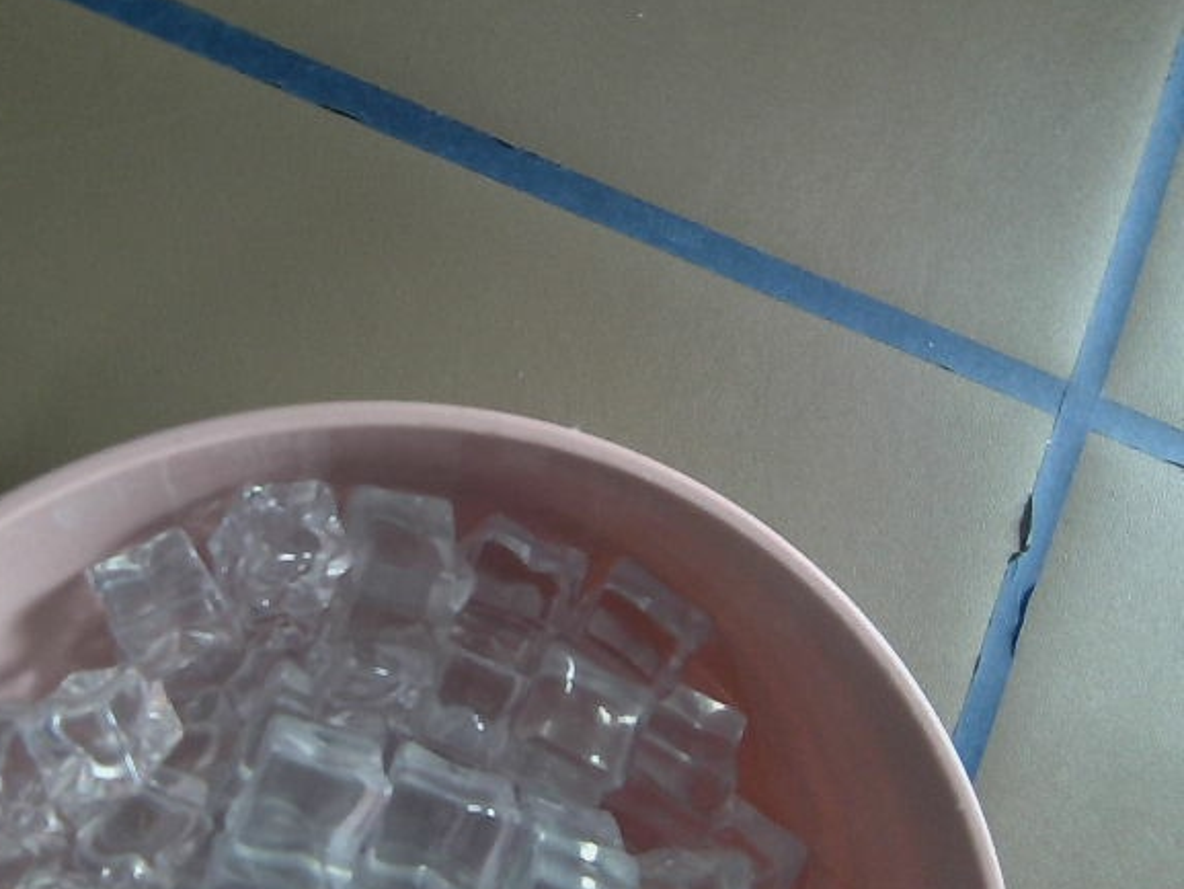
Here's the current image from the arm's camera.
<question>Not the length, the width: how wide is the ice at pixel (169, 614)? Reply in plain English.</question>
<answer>The ice at pixel (169, 614) has a width of 2.0 centimetres.</answer>
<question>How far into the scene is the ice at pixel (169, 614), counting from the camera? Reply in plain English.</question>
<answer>By my estimate, the ice at pixel (169, 614) is 17.2 centimetres from the camera.</answer>
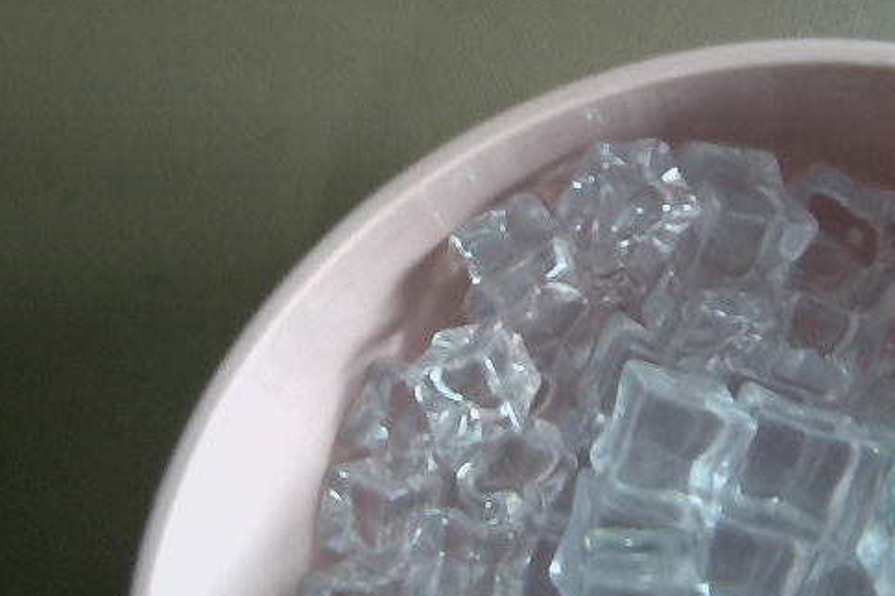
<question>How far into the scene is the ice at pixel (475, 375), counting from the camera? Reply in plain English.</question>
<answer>By my estimate, the ice at pixel (475, 375) is 16.9 centimetres from the camera.</answer>
